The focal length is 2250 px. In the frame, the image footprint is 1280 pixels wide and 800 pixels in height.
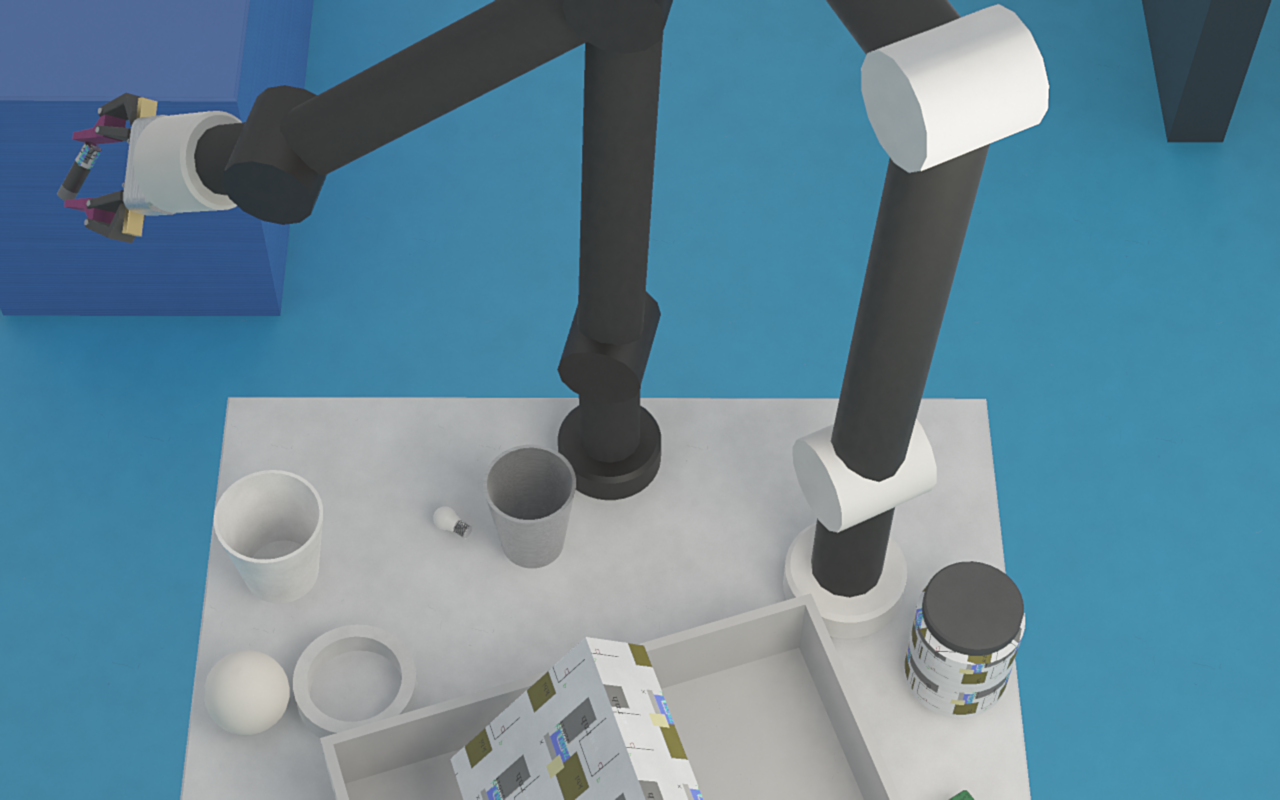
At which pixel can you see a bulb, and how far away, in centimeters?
(451, 522), 189.1 centimeters

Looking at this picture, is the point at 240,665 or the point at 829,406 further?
the point at 829,406

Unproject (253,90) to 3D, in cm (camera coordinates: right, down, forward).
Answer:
(-48.3, -38.7, 281.5)

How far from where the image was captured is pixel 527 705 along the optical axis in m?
1.641

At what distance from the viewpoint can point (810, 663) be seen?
1818mm

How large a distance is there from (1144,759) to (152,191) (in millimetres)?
1522

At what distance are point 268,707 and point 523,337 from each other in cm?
132.8

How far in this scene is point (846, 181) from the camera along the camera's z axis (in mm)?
3197

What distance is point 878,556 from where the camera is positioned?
1795 millimetres

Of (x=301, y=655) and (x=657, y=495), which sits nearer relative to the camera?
(x=301, y=655)

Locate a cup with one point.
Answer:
(530,496)

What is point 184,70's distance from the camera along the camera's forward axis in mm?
2714

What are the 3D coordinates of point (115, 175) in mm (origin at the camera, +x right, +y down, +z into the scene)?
(-652, -279, 2803)

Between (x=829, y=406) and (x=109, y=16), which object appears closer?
(x=829, y=406)

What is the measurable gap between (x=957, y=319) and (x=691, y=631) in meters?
1.383

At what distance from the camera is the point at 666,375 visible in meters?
3.004

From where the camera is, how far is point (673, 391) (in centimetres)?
298.9

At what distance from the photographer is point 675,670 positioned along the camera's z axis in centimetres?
180.1

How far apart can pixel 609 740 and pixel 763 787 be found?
241mm
